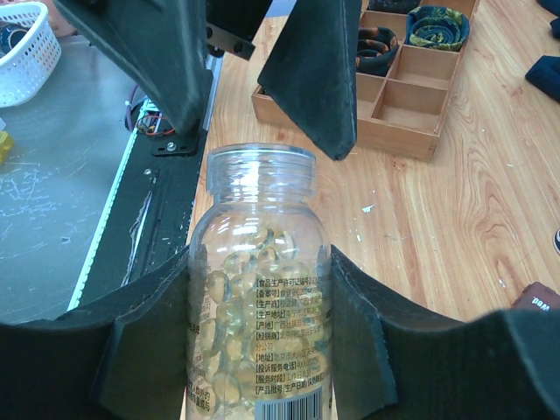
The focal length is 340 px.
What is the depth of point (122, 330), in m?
0.068
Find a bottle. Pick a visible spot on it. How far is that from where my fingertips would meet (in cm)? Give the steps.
Where the fingertips would meet: at (262, 252), depth ≈ 14.9 cm
Bottle: at (259, 332), depth ≈ 9.5 cm
Forward = object depth - fingertip depth = 9.5 - 14.9 = -5.4 cm
Right of the fingertips ≈ 0.1 cm
Down from the fingertips ≈ 1.5 cm
Total distance = √(forward² + right² + down²) = √((-5.4)² + 0.1² + 1.5²) = 5.6 cm
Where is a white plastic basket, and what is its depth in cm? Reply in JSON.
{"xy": [26, 67], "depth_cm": 59.7}
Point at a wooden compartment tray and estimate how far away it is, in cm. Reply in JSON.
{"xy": [403, 105], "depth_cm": 49.3}
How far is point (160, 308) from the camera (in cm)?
9.0
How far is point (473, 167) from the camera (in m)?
0.432
